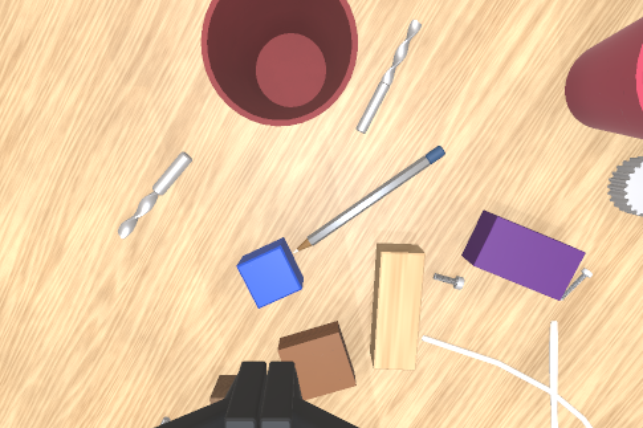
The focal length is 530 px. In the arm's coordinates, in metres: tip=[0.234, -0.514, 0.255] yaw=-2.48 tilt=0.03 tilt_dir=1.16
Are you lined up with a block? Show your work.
Block: pixel (397, 306)
Where the gripper would land: (302, 224)
Offset right in the image ≈ 0.066 m
Offset up in the image ≈ -0.052 m
Image right, in the arm's axes = (cos(yaw), sin(yaw)) = (cos(-2.48), sin(-2.48)) = (-0.789, -0.614)
Image up, in the arm's axes = (-sin(yaw), cos(yaw)) = (0.614, -0.789)
Move = offset right × image right + offset up × image up = 0.066 × (-0.789, -0.614) + (-0.052) × (0.614, -0.789) = (-0.084, 0.001) m
Goal = tip + move = (0.234, -0.514) + (-0.084, 0.001) = (0.150, -0.513) m
Length of the move = √((-0.084)² + 0.001²) = 0.084 m
Lined up (within 0.02 m)? 0.084 ≥ 0.02, so no
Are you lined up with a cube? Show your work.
Cube: pixel (271, 273)
Where the gripper would land: (302, 224)
Offset right in the image ≈ -0.020 m
Offset up in the image ≈ -0.029 m
Image right, in the arm's axes = (cos(yaw), sin(yaw)) = (cos(-2.48), sin(-2.48)) = (-0.789, -0.614)
Image up, in the arm's axes = (-sin(yaw), cos(yaw)) = (0.614, -0.789)
Move = offset right × image right + offset up × image up = -0.020 × (-0.789, -0.614) + (-0.029) × (0.614, -0.789) = (-0.002, 0.035) m
Goal = tip + move = (0.234, -0.514) + (-0.002, 0.035) = (0.232, -0.479) m
Length of the move = √((-0.002)² + 0.035²) = 0.035 m
Lined up (within 0.02 m)? 0.035 ≥ 0.02, so no
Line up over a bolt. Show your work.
Bolt: pixel (454, 281)
Where the gripper would land: (302, 224)
Offset right in the image ≈ 0.110 m
Offset up in the image ≈ -0.041 m
Image right, in the arm's axes = (cos(yaw), sin(yaw)) = (cos(-2.48), sin(-2.48)) = (-0.789, -0.614)
Image up, in the arm's axes = (-sin(yaw), cos(yaw)) = (0.614, -0.789)
Move = offset right × image right + offset up × image up = 0.110 × (-0.789, -0.614) + (-0.041) × (0.614, -0.789) = (-0.112, -0.035) m
Goal = tip + move = (0.234, -0.514) + (-0.112, -0.035) = (0.122, -0.549) m
Length of the move = √((-0.112)² + (-0.035)²) = 0.117 m
Already lined up (within 0.02 m)? 0.117 ≥ 0.02, so no
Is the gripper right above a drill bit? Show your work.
Drill bit: pixel (158, 190)
Where the gripper would land: (302, 224)
Offset right in the image ≈ -0.101 m
Offset up in the image ≈ 0.025 m
Image right, in the arm's axes = (cos(yaw), sin(yaw)) = (cos(-2.48), sin(-2.48)) = (-0.789, -0.614)
Image up, in the arm's axes = (-sin(yaw), cos(yaw)) = (0.614, -0.789)
Move = offset right × image right + offset up × image up = -0.101 × (-0.789, -0.614) + 0.025 × (0.614, -0.789) = (0.095, 0.042) m
Goal = tip + move = (0.234, -0.514) + (0.095, 0.042) = (0.329, -0.472) m
Length of the move = √(0.095² + 0.042²) = 0.104 m
Lined up (within 0.02 m)? 0.104 ≥ 0.02, so no
